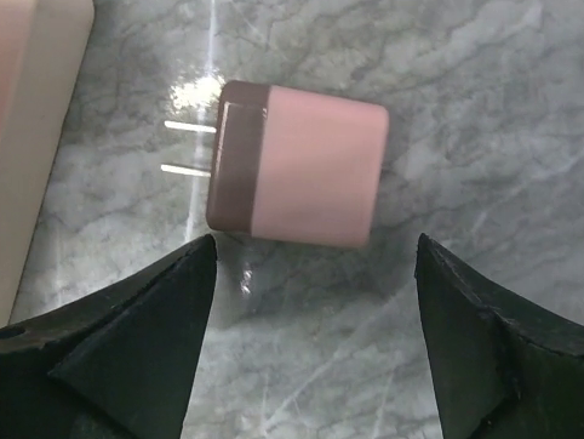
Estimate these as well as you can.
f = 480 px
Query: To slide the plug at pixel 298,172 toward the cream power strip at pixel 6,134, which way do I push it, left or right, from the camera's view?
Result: Left.
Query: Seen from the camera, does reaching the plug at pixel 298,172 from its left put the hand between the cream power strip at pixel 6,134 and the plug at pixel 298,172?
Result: Yes.
